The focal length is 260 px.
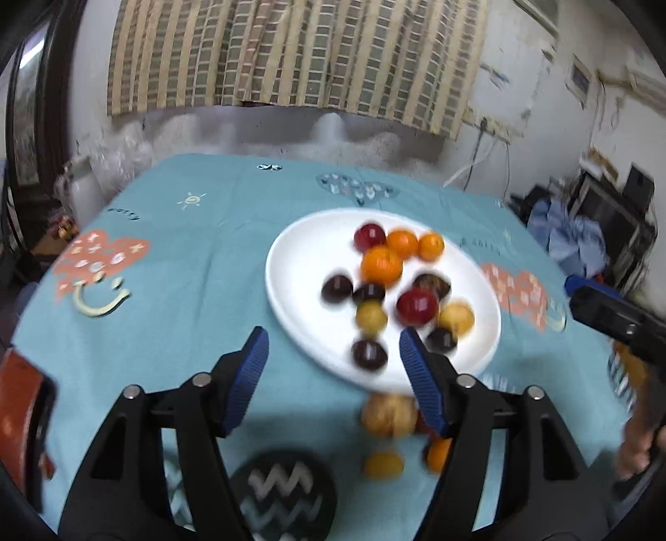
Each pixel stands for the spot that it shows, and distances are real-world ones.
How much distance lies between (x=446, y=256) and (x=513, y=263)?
0.552 feet

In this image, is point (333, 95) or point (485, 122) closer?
point (333, 95)

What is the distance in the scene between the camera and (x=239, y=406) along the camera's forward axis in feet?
0.239

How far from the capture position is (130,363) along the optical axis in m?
0.148

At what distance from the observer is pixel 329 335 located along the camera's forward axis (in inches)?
8.46

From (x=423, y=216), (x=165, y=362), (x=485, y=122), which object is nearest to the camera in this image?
(x=165, y=362)

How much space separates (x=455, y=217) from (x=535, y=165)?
3.702 ft

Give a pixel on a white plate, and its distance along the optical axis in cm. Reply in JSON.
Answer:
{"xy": [300, 266], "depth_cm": 26.9}

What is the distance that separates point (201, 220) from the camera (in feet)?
1.021

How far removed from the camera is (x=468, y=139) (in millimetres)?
936

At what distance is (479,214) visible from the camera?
489mm

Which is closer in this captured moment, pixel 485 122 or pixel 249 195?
pixel 249 195

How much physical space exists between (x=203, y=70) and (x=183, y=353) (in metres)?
0.876

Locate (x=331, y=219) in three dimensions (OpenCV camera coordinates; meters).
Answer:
(-0.002, -0.056, 0.320)

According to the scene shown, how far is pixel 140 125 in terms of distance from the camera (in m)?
0.734

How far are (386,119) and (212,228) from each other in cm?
82.1

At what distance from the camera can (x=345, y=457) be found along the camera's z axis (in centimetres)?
13.9

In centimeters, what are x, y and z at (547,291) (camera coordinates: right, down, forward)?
(37.1, 4.6, 32.5)
